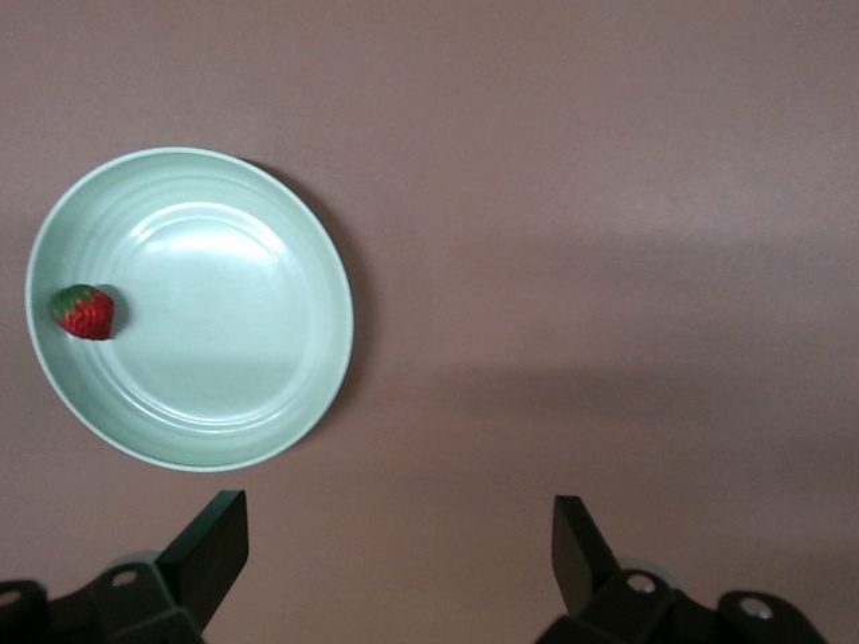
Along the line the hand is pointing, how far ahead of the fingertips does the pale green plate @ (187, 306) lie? 6.9 in forward.
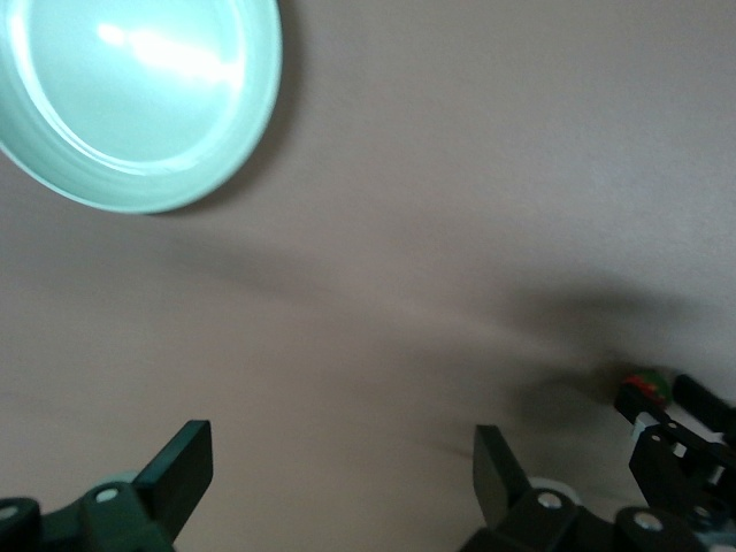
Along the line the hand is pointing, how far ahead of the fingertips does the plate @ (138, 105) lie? 5.2 in forward.
